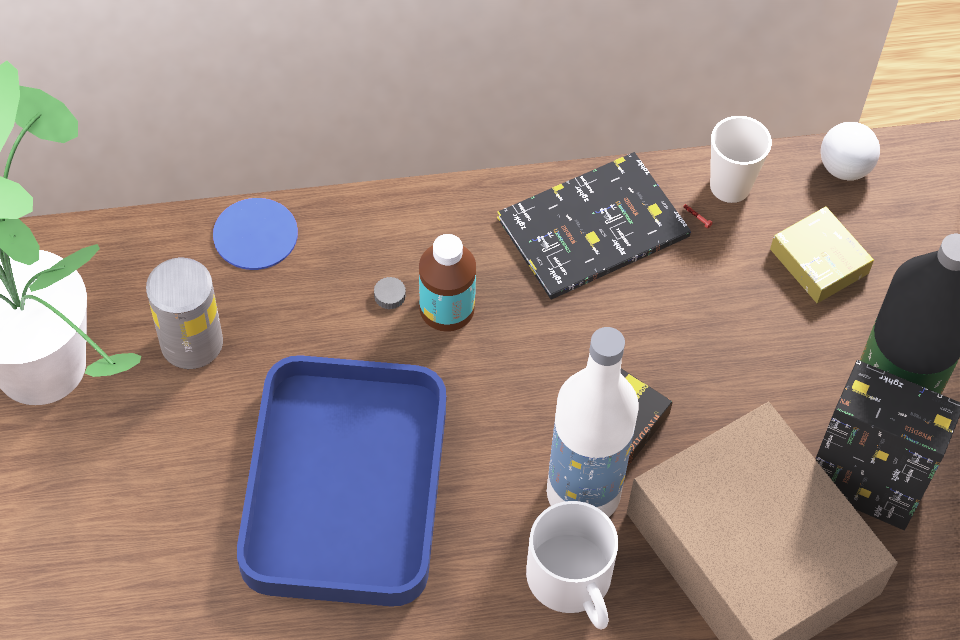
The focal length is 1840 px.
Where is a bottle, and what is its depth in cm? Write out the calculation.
Pixel: (447, 284)
Opposite edges: (419, 282), (475, 282)
Apparent span = 475 - 419 = 56 px
Real span ≈ 5.8 cm
Distance from the camera = focal length * real span / apparent span = 1840 * 5.8 / 56 = 190.6 cm
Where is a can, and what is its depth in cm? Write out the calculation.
Pixel: (185, 312)
Opposite edges: (153, 319), (216, 307)
Apparent span = sqrt((216 - 153)^2 + (319 - 307)^2) = 64 px
Real span ≈ 6.4 cm
Distance from the camera = focal length * real span / apparent span = 1840 * 6.4 / 64 = 184.0 cm
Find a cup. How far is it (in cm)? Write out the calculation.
Pixel: (737, 156)
Opposite edges: (739, 201), (742, 116)
Apparent span = sqrt((742 - 739)^2 + (201 - 116)^2) = 85 px
Real span ≈ 9.6 cm
Distance from the camera = focal length * real span / apparent span = 1840 * 9.6 / 85 = 207.8 cm
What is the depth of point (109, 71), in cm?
235.4
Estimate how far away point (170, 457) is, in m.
1.884
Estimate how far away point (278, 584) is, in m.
1.782
